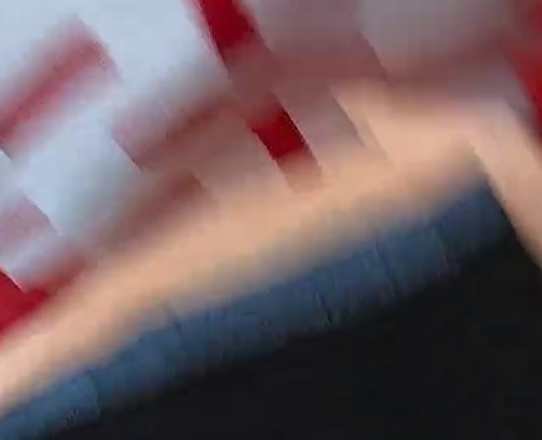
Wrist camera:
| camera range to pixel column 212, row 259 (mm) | 242 |
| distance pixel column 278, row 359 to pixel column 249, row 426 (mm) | 29 |
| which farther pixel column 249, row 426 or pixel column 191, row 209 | pixel column 191, row 209 |
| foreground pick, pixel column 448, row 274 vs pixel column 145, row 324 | pixel column 448, row 274 |
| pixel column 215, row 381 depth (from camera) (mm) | 211 |
